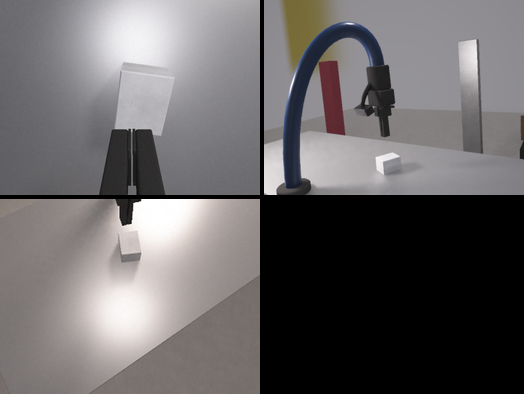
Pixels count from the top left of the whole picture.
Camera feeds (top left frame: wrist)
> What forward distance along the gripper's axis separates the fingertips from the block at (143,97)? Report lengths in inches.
2.8 inches from the fingertips.
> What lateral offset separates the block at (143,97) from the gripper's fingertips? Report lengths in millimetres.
Roughly 11 millimetres to the right.
